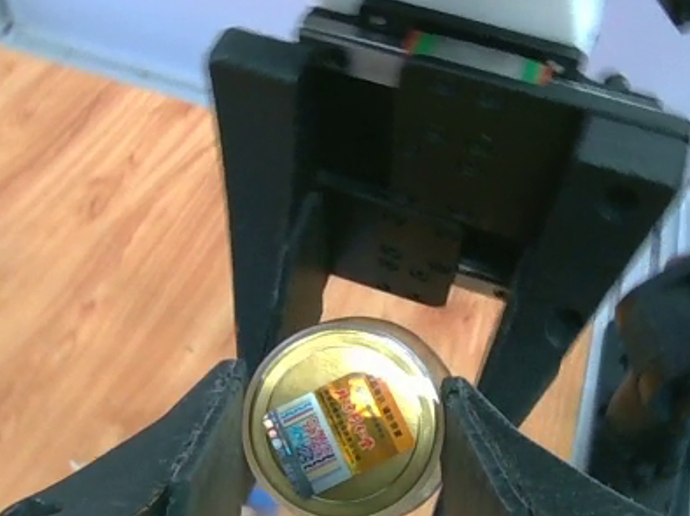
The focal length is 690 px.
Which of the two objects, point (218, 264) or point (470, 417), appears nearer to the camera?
point (470, 417)

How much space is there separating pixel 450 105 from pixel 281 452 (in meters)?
0.080

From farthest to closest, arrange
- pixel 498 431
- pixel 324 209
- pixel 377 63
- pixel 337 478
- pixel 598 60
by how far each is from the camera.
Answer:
1. pixel 598 60
2. pixel 324 209
3. pixel 377 63
4. pixel 337 478
5. pixel 498 431

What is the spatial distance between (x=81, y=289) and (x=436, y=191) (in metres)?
0.425

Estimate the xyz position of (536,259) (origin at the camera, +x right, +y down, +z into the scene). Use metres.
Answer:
(0.041, 0.000, 0.147)

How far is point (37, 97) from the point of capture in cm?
68.7

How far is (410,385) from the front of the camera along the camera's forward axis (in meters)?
0.132

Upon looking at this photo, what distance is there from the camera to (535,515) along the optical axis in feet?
0.236

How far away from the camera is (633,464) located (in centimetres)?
44.6

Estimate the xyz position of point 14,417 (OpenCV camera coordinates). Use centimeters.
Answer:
(-21.9, 10.6, 45.0)

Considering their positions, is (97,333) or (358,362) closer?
(358,362)

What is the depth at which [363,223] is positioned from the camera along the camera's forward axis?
0.634 ft

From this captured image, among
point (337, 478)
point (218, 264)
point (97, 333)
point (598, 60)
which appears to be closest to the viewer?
point (337, 478)

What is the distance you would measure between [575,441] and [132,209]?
0.403 metres

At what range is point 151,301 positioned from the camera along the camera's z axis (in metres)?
0.526

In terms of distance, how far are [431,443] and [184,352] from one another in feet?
1.284

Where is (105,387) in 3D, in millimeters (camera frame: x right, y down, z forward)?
(-165, 90, 471)

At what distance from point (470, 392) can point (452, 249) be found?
6.9 cm

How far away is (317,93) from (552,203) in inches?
2.22

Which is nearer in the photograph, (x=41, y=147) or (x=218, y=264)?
(x=218, y=264)

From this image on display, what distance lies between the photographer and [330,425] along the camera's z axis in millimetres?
131

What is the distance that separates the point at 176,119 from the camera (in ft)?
2.231

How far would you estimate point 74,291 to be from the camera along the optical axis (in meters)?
0.527
